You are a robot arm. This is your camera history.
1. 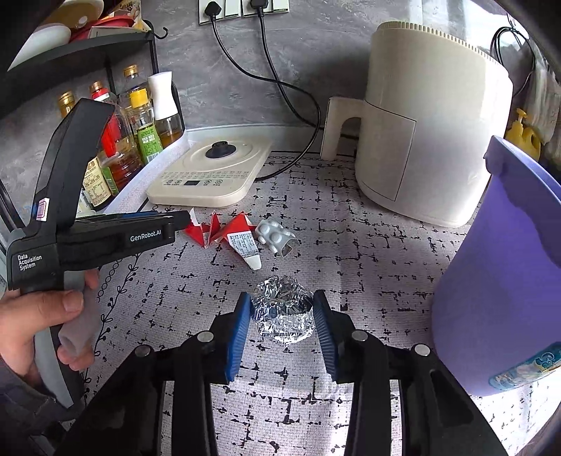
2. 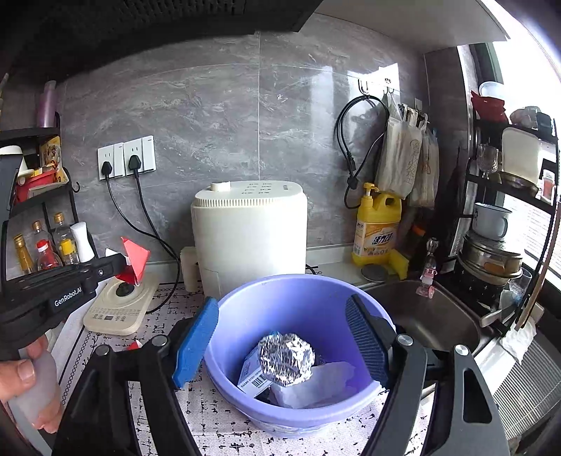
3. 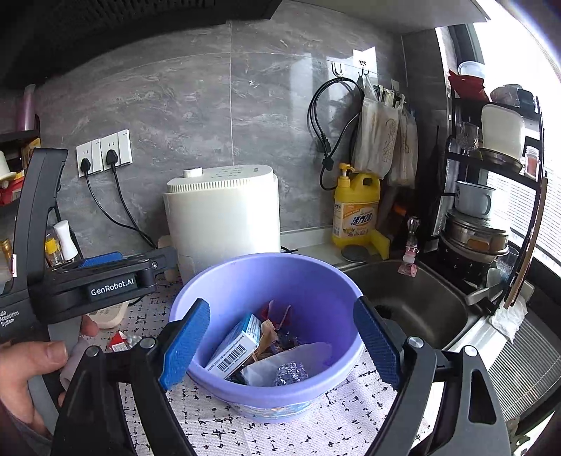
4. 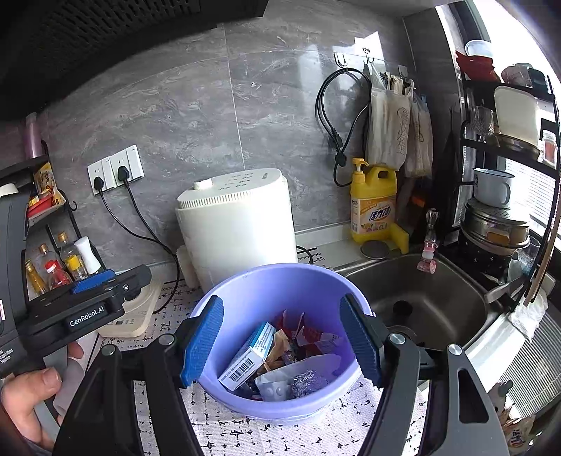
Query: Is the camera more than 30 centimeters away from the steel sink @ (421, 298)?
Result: yes
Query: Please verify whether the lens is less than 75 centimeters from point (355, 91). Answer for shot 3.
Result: yes
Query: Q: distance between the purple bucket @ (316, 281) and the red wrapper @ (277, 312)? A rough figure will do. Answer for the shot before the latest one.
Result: about 8 centimeters
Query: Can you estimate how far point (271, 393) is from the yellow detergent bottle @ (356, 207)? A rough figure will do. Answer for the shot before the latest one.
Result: about 54 centimeters
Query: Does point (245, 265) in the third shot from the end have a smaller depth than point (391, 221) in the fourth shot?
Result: yes
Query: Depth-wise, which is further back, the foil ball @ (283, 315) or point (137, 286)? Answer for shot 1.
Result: point (137, 286)
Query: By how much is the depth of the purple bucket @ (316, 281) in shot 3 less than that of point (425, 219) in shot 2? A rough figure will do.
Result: 32 centimeters
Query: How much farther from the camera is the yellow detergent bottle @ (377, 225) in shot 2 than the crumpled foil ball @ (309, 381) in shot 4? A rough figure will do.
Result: 37 centimeters
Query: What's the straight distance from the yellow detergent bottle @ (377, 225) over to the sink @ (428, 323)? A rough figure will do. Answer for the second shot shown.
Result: about 34 centimeters
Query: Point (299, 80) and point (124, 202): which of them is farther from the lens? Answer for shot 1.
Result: point (299, 80)
